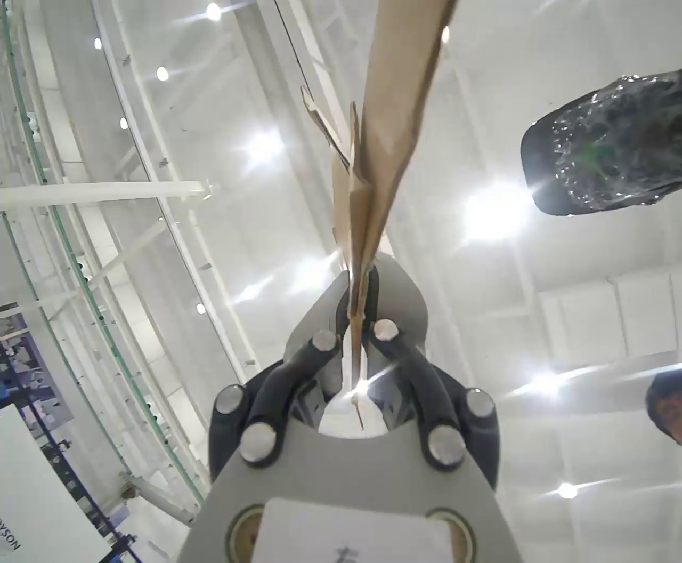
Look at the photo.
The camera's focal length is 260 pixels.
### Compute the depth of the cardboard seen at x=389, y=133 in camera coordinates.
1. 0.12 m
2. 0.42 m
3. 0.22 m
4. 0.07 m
4

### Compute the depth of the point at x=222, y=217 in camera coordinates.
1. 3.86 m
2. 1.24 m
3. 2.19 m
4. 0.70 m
1

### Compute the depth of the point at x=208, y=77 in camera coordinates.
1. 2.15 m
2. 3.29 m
2

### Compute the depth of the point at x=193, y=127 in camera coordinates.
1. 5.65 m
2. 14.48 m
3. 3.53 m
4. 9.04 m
3

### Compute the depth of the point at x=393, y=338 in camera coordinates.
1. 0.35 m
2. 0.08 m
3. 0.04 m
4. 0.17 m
2

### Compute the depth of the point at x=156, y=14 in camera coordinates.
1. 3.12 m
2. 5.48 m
1

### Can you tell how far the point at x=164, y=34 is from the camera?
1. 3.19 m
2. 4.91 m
1

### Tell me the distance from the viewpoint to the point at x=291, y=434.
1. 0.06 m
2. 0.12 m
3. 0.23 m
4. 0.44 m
1

